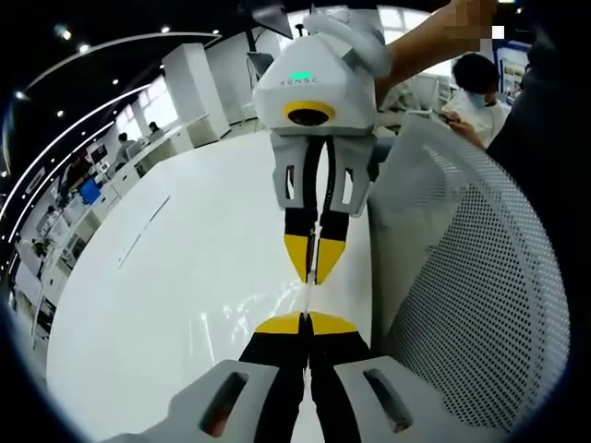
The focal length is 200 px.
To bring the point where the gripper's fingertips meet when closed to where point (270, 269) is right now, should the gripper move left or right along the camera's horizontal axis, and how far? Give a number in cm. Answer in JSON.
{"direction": "left", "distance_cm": 4.1}

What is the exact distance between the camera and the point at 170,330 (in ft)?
0.694

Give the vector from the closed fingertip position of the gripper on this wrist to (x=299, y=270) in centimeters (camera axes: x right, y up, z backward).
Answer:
(0.1, 0.7, -4.7)

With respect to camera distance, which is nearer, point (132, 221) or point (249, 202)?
point (249, 202)

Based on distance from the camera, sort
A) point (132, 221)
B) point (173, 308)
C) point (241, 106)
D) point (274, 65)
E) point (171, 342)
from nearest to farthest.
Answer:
point (274, 65), point (171, 342), point (173, 308), point (132, 221), point (241, 106)

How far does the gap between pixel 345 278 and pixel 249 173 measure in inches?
14.82

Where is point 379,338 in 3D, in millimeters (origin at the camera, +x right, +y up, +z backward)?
(91, -136, -186)

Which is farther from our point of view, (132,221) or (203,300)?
(132,221)

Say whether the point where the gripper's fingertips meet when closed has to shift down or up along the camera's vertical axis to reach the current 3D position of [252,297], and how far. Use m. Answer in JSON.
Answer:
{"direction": "down", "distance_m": 0.049}

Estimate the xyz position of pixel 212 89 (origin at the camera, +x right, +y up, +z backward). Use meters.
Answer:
(-2.121, 3.193, -3.561)

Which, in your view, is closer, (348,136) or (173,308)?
(348,136)

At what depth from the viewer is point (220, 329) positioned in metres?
0.211

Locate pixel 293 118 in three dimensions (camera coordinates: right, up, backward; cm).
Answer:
(-0.4, 5.6, -9.6)

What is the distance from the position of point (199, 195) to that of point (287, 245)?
0.420 meters

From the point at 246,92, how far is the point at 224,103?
677mm

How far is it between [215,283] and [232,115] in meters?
5.403

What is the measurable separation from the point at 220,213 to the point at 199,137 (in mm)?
4609

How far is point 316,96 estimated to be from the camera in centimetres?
7.8

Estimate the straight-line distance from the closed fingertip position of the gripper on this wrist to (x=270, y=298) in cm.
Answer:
12.5

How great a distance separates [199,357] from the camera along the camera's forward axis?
18.1 centimetres

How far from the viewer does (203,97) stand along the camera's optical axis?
11.022 ft

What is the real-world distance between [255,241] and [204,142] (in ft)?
15.444

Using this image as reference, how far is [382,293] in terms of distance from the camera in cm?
22.3

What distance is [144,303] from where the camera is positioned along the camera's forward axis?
0.828 feet

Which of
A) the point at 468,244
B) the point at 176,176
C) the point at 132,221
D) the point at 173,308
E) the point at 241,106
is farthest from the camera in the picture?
the point at 241,106

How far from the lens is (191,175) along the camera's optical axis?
0.607 meters

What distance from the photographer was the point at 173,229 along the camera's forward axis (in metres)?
0.394
